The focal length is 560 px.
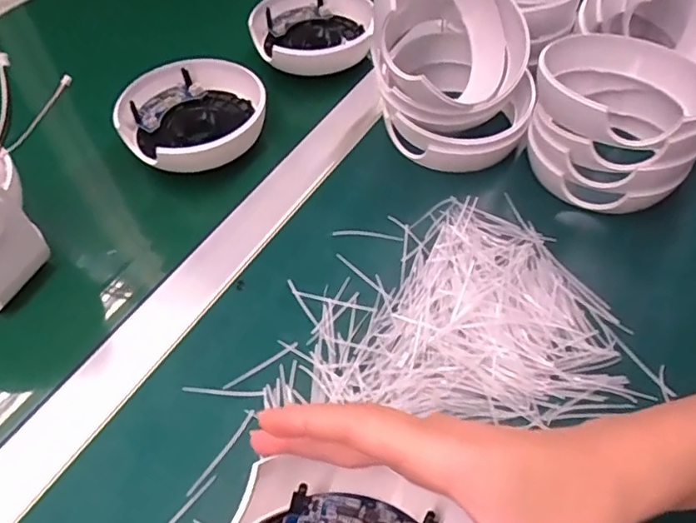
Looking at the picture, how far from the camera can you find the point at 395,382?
33.2cm

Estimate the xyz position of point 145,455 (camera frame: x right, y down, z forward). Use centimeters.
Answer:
(-11.4, 11.0, 31.8)

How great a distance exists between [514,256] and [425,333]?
0.295ft

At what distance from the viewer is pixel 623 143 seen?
14.53 inches

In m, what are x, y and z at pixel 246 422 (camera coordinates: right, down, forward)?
(-0.059, 0.092, 0.324)

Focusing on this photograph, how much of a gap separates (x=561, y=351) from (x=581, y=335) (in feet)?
0.065

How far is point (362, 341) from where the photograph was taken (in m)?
0.351

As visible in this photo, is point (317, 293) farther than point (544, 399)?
Yes

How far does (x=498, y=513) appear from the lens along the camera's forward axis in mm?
187

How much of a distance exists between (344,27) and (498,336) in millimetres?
357

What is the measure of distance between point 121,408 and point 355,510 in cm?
15.8

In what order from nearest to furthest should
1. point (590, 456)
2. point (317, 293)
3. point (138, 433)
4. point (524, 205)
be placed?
1. point (590, 456)
2. point (138, 433)
3. point (317, 293)
4. point (524, 205)

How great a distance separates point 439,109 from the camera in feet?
1.325

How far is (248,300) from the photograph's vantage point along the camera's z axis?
14.79 inches

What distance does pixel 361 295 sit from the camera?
0.375 meters

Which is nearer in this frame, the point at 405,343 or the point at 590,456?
the point at 590,456

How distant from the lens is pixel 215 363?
347 millimetres

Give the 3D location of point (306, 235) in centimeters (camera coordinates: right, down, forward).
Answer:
(-3.0, -1.9, 40.8)

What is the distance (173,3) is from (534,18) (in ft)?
1.611

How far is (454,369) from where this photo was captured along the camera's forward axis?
1.096 feet

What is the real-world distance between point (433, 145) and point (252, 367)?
210 millimetres

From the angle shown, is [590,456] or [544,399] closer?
[590,456]

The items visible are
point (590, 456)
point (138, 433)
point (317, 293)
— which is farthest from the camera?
point (317, 293)
